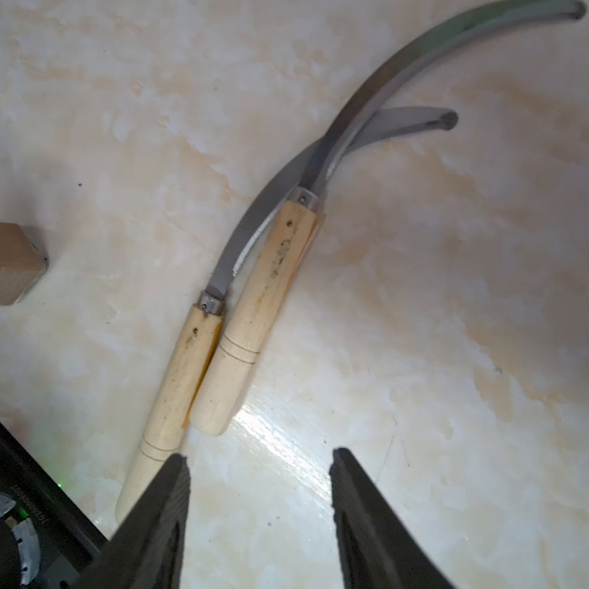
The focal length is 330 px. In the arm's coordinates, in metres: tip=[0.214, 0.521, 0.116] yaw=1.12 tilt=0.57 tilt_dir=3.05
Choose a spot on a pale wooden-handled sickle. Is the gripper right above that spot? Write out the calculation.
Pale wooden-handled sickle: pixel (243, 338)
Where the gripper would land: (301, 393)
Offset right in the picture ≈ -0.028 m
Offset up in the picture ≈ 0.031 m
Picture right, in the arm's axes = (cos(yaw), sin(yaw)) = (cos(1.12), sin(1.12)) = (0.436, 0.900)
Picture up, in the arm's axes = (-sin(yaw), cos(yaw)) = (-0.900, 0.436)
Move = offset right × picture right + offset up × picture up = -0.028 × (0.436, 0.900) + 0.031 × (-0.900, 0.436) = (-0.040, -0.012) m
New position = tip + move = (0.214, 0.521) + (-0.040, -0.012) = (0.174, 0.509) m
Length of the move = √((-0.040)² + (-0.012)²) = 0.042 m
Lined up (within 0.02 m)? 0.042 ≥ 0.02, so no
